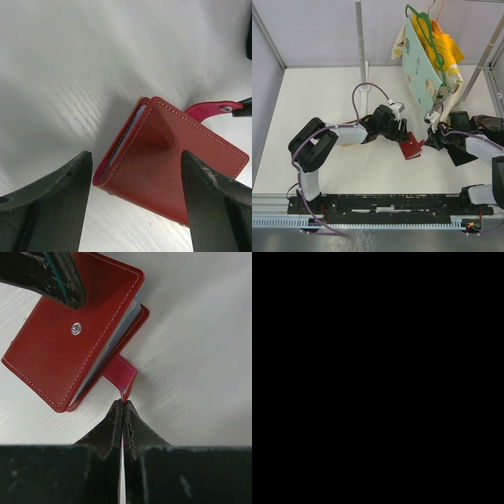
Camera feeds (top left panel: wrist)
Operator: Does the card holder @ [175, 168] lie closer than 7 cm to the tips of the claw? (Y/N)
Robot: Y
